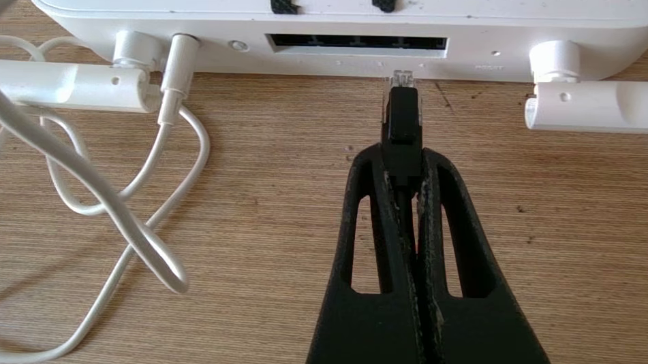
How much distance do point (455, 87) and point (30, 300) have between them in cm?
17.3

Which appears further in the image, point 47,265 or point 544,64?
point 47,265

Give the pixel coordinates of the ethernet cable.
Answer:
(402, 118)

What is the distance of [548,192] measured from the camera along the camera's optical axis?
14.0 cm

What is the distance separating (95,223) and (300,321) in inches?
3.48

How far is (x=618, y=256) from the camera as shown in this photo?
131 millimetres

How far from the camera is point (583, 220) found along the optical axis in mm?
136

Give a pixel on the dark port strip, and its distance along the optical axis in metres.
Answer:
(358, 42), 0.139 metres

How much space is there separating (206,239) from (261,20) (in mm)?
78

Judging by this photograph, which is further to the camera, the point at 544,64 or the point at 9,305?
the point at 9,305

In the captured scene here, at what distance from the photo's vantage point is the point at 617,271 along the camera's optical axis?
0.424 ft

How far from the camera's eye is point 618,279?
12.9 centimetres

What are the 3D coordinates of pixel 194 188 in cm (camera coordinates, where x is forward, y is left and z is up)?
(16.8, 4.7, -0.2)

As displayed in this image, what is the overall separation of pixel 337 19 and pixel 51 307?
14.4 centimetres

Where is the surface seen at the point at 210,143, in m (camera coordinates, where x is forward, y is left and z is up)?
(0.171, 0.042, 0.014)

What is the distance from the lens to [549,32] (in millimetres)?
115

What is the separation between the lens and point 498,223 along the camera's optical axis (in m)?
0.14

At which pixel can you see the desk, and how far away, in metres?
(608, 237), 0.133 metres

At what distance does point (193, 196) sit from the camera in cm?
16.8
